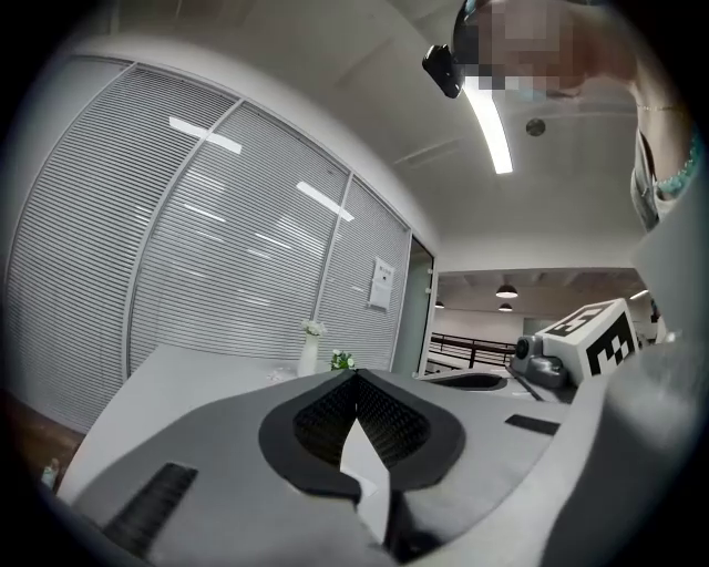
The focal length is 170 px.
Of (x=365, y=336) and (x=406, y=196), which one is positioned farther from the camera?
(x=406, y=196)

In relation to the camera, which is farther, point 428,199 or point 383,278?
point 428,199

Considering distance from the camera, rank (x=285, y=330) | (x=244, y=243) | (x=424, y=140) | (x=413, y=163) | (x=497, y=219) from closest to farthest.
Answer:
(x=244, y=243)
(x=285, y=330)
(x=424, y=140)
(x=413, y=163)
(x=497, y=219)

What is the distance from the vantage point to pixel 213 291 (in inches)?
29.87

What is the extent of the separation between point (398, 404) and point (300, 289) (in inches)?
45.48

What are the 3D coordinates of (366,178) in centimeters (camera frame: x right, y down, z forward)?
(10.4, -114.6, 162.1)

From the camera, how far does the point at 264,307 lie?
0.964 m

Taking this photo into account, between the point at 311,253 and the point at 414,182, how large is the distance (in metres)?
2.278

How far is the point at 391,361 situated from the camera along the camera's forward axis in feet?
6.167

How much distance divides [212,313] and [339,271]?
951 millimetres

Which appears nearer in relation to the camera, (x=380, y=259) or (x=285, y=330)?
(x=285, y=330)

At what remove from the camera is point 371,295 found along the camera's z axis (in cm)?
162.7

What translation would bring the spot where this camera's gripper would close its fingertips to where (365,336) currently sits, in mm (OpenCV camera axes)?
(76, 449, 1479)

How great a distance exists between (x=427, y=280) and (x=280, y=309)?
8.265ft

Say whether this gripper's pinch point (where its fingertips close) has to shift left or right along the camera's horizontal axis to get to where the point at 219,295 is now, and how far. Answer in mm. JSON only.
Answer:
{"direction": "left", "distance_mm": 775}

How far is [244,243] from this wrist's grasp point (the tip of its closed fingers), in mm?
1069

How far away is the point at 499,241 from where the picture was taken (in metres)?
2.288

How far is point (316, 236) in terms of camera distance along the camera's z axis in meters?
1.230

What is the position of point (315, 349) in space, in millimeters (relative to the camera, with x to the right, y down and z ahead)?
(-222, 349, 852)

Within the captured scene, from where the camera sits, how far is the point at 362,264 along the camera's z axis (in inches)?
61.93

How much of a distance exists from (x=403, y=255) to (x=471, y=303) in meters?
3.241

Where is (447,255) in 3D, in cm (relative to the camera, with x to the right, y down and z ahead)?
(168.8, -55.4, 286.9)

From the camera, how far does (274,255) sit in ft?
3.309

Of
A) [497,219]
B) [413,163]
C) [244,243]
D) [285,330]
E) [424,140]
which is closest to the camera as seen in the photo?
[244,243]

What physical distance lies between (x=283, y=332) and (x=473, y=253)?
309.3 cm

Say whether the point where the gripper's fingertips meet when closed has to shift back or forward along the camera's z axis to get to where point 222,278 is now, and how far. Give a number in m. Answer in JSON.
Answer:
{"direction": "forward", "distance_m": 0.683}

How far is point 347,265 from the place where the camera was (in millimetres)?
1439
